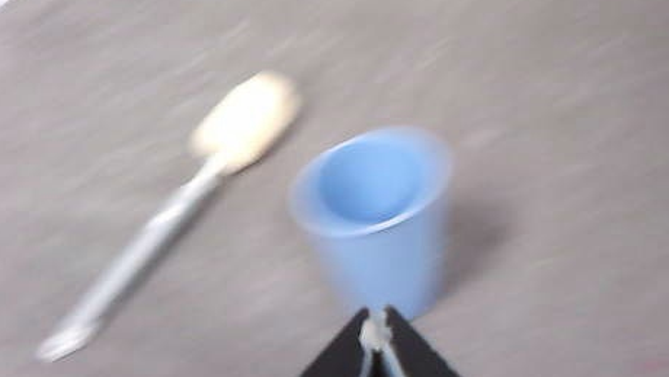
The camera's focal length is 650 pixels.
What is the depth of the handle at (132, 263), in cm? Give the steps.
Real size ~ 20.1 cm
Opposite edges: (49, 361), (221, 162)
Apparent size = sqrt((221 - 49)**2 + (361 - 162)**2) = 263 px
Depth = focal length * real size / apparent size = 650 * 20.1 / 263 = 49.7 cm
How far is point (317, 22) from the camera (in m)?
0.756
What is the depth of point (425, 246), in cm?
39.2
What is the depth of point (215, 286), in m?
0.484
